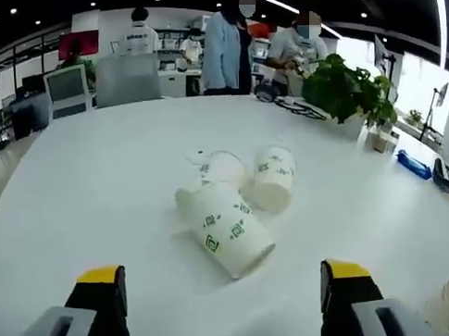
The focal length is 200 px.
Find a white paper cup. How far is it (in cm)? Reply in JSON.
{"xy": [223, 223], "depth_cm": 17.5}
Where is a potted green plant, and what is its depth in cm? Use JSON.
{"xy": [344, 92], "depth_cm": 52.7}
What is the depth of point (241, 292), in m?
0.168
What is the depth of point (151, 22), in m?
3.475
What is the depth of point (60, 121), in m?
0.586
